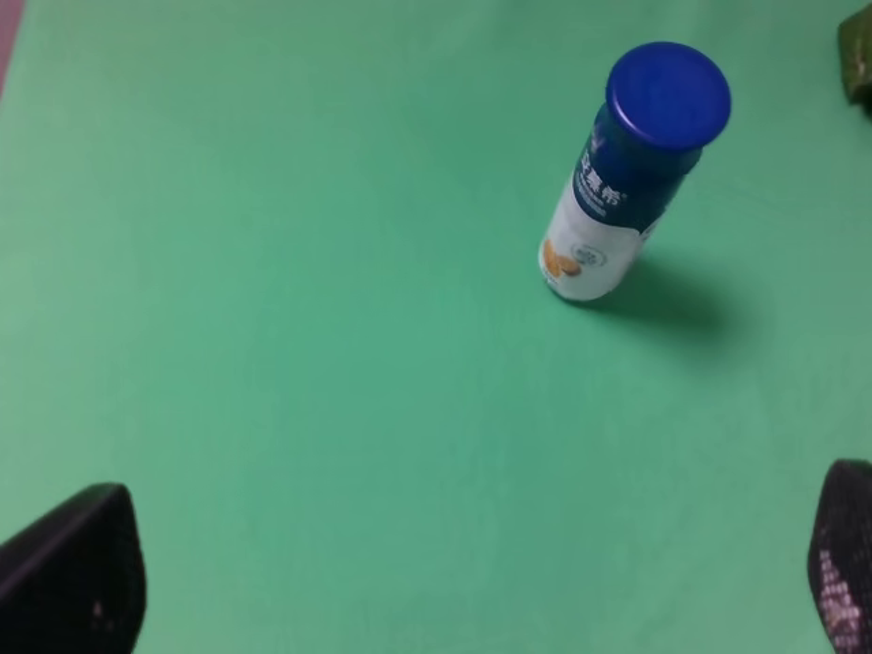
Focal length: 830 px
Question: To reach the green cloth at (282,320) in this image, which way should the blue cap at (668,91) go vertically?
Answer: down

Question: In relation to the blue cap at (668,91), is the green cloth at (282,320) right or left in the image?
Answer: left

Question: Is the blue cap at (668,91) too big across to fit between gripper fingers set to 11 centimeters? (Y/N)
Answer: N

